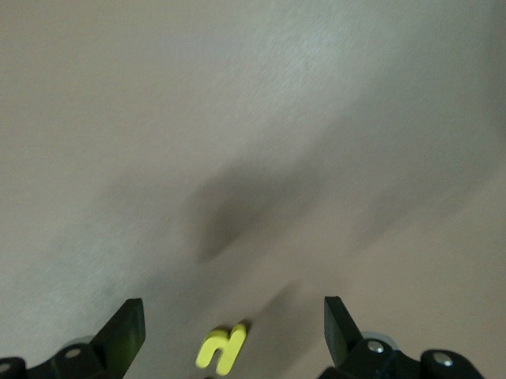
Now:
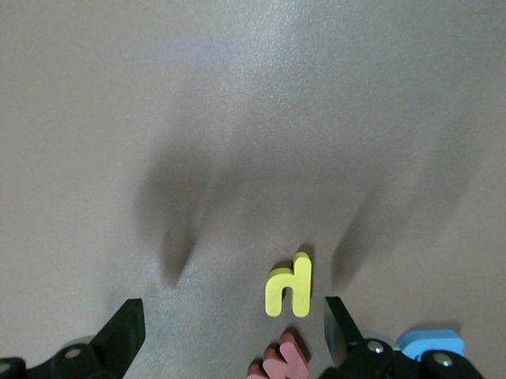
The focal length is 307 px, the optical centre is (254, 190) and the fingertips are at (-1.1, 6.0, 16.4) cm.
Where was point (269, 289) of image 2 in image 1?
[206, 345]
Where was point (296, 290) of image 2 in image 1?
[225, 354]
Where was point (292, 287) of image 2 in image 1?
[224, 350]
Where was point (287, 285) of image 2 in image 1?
[220, 346]
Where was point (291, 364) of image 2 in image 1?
out of view
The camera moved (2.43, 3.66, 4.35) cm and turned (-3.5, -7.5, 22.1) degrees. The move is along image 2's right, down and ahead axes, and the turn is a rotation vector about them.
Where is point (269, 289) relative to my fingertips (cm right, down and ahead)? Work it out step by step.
Match in image 1: (206, 345)
Lens distortion: small
Without the rotation = (206, 345) rotated by (3.5, 7.5, -22.1) degrees = (303, 321)
Shift in x = 303 - 269 = 34 px
Pixels from centre = 303 - 254 = 49 px
Depth = (focal length * move right - pixels from centre * move ahead) / shift = (307 * 2.43 - 49 * 4.35) / 34 = (746.01 - 213.15) / 34 = 532.86 / 34 = 15.7 cm
Right of the camera = (x - centre x) * depth / focal length = (269 - 254) * 15.7 / 307 = 0.8 cm
Down from the camera = (y - centre y) * depth / focal length = (289 - 190) * 15.7 / 307 = 5.1 cm
Offset = (right, down, depth) - fingertips = (0.8, 5.1, 15.7) - (-1.1, 6.0, 16.4) = (1.9, -0.9, -0.7) cm
Would closing now pinch that exact spot? yes
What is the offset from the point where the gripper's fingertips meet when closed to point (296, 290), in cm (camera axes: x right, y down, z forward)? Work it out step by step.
Match in image 1: (225, 354)
Lens distortion: small
Without the rotation = (225, 354) rotated by (3.5, 7.5, -22.1) degrees = (324, 324)
Shift in y = 324 - 290 = 34 px
Pixels from centre = 324 - 190 = 134 px
Depth = (focal length * move down - pixels from centre * move ahead) / shift = (307 * 3.66 - 134 * 4.35) / 34 = (1123.62 - 582.9) / 34 = 540.72 / 34 = 15.9 cm
Right of the camera = (x - centre x) * depth / focal length = (296 - 254) * 15.9 / 307 = 2.2 cm
Down from the camera = (y - centre y) * depth / focal length = (290 - 190) * 15.9 / 307 = 5.2 cm
Offset = (right, down, depth) - fingertips = (2.2, 5.2, 15.9) - (-1.1, 6.0, 16.4) = (3.3, -0.8, -0.5) cm
Would closing now pinch that exact spot? maybe
